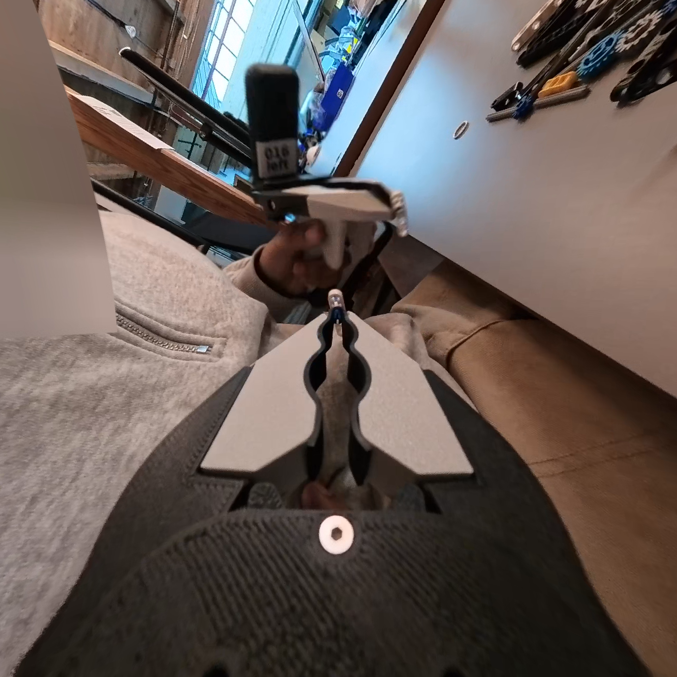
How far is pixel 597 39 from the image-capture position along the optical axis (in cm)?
16.9

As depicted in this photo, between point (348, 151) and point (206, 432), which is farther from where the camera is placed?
point (348, 151)

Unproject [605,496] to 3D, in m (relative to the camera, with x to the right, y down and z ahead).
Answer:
(0.111, 0.066, 0.119)

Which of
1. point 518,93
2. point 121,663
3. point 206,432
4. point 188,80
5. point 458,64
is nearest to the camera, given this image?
point 121,663

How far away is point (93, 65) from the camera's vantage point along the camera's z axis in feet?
10.412

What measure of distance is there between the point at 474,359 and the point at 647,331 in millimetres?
84

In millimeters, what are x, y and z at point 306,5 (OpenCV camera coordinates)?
(-470, -4964, 4234)

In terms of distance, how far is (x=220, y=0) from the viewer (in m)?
4.178

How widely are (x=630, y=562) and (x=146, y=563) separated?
161 mm

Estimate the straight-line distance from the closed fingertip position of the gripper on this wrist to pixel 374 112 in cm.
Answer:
71.5

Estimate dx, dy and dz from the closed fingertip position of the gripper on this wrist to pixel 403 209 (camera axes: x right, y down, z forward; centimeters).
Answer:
(4.1, -6.6, 2.5)

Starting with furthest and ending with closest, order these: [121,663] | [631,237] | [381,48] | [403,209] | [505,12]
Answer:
[381,48], [505,12], [403,209], [631,237], [121,663]

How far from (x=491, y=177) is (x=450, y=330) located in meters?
0.119

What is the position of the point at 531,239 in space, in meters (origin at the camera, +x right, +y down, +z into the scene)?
(0.107, -0.055, 0.157)

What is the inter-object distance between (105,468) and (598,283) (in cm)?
22.4

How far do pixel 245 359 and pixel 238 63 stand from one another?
6.616 metres

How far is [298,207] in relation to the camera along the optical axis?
0.209 metres

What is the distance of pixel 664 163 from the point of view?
0.116 metres

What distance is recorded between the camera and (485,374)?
0.557 feet

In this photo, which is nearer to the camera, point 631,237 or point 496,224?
point 631,237

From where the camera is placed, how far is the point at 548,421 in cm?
14.2

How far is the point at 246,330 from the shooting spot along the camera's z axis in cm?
21.3

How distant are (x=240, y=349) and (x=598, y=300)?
0.632 ft

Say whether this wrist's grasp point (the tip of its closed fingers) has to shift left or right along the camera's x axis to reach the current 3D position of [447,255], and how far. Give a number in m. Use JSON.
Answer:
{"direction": "right", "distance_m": 0.084}

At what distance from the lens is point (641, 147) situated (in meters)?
0.126

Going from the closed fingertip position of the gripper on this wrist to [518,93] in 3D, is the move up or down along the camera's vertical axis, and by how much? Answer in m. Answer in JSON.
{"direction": "up", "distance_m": 0.172}

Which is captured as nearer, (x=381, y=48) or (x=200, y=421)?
(x=200, y=421)
